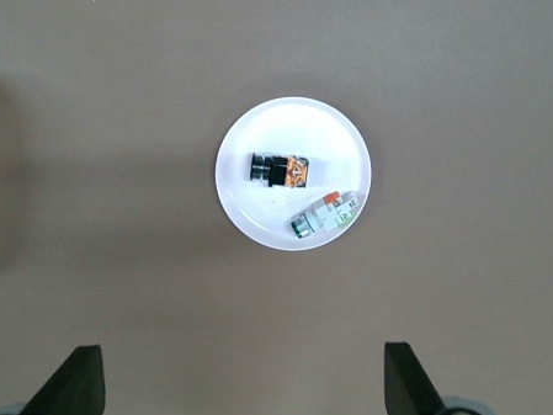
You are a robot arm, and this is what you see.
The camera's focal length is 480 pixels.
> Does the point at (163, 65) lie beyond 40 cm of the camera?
Yes.
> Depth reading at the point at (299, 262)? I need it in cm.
61
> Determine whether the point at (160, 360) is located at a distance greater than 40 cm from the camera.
Yes.
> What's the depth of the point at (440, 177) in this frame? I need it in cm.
58
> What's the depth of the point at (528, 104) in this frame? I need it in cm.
56
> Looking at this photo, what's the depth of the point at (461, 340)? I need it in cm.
63
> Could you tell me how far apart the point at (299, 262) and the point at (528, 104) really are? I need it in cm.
34
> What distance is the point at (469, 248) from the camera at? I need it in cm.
60
